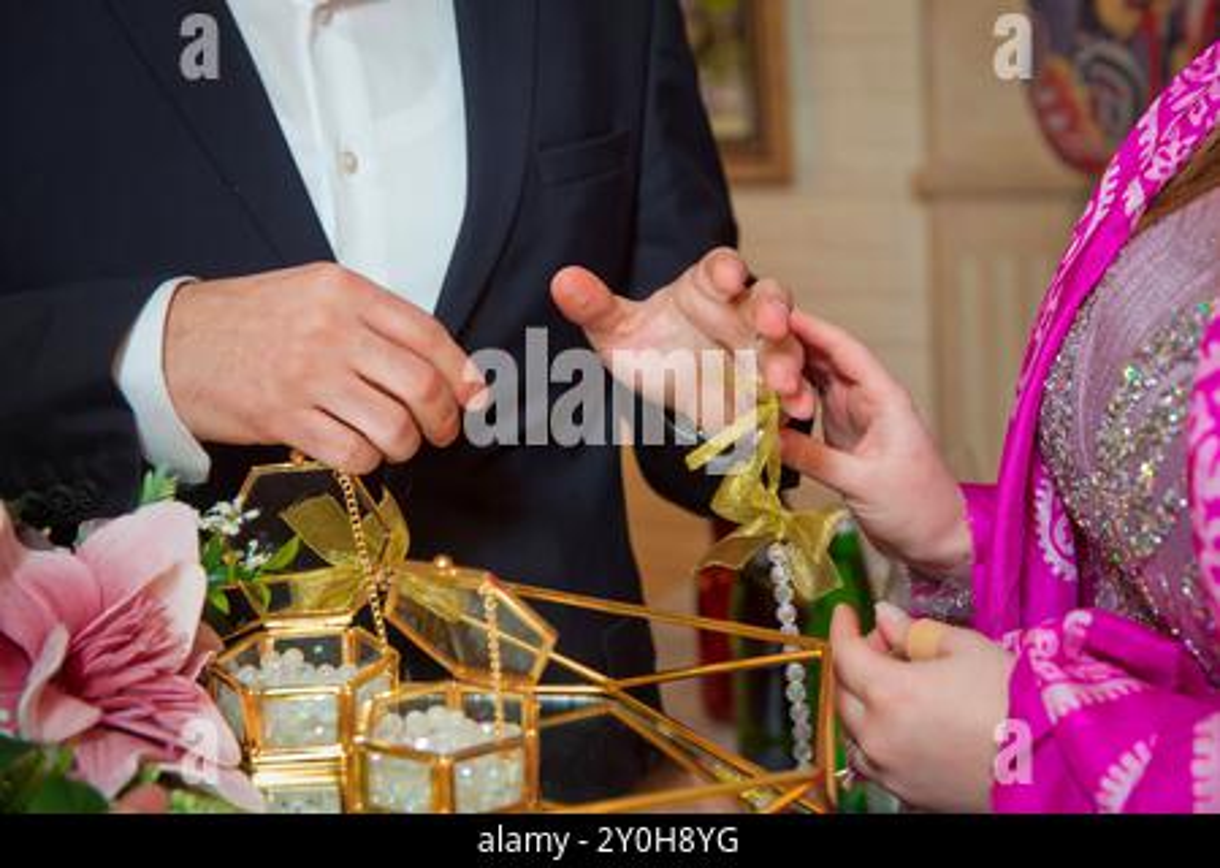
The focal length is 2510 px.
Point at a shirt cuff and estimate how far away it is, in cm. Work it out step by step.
Pixel: (155, 391)
Opposite edges: (145, 305), (180, 481)
Size in the image = √((180 − 145)² + (481 − 305)²) = 179 px
Actual size ≈ 9.1 cm
Depth = focal length × actual size / size in the image = 2510 × 9.1 / 179 = 127.6 cm
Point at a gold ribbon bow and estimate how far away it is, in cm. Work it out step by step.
Pixel: (768, 505)
Opposite edges: (730, 427), (814, 600)
Size in the image = √((814 − 730)² + (600 − 427)²) = 192 px
Actual size ≈ 9.3 cm
Depth = focal length × actual size / size in the image = 2510 × 9.3 / 192 = 121.6 cm
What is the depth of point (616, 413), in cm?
155.3
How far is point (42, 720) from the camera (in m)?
1.03
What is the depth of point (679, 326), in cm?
132.5
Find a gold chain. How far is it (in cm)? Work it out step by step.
Pixel: (364, 557)
Opposite edges: (342, 473), (386, 646)
Size in the image = √((386 − 342)² + (646 − 473)²) = 179 px
Actual size ≈ 8.4 cm
Depth = focal length × actual size / size in the image = 2510 × 8.4 / 179 = 117.8 cm
